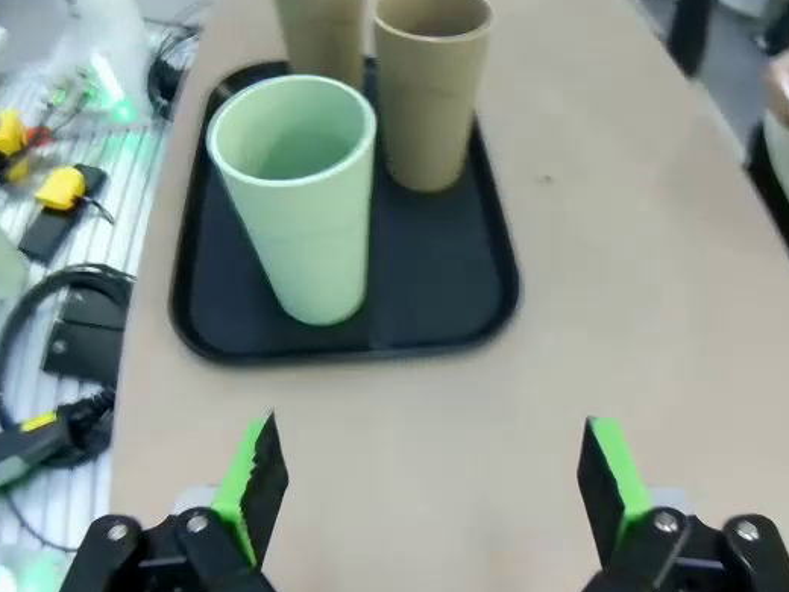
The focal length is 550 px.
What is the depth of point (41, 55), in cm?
199.7
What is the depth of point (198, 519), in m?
0.095
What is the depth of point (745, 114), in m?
1.987
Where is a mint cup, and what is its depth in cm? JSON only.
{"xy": [302, 190], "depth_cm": 25.8}
